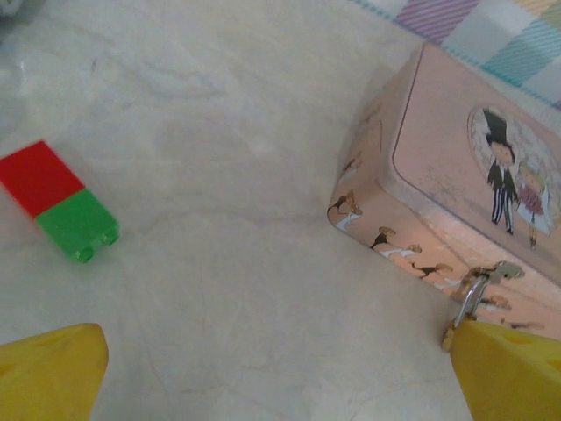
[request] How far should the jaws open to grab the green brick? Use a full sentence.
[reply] The true width of the green brick is 3.1cm.
